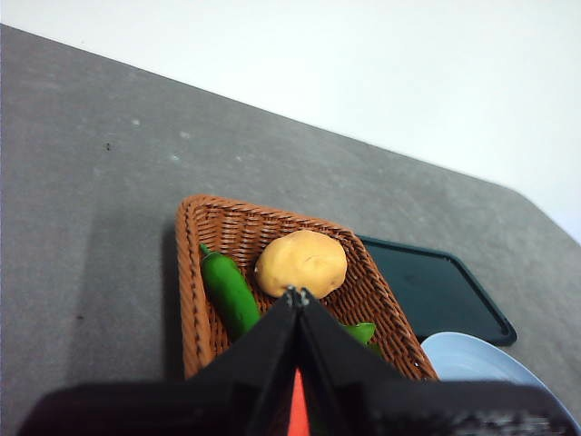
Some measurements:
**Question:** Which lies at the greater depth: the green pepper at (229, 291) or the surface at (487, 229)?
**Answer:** surface at (487, 229)

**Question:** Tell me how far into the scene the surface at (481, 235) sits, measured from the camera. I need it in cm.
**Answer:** 77.3

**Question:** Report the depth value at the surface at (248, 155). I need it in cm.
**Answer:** 61.6

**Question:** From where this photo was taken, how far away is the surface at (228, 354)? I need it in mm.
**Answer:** 89

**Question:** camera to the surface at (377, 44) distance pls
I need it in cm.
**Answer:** 77.4

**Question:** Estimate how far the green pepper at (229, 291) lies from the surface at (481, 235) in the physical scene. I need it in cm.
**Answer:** 59.7

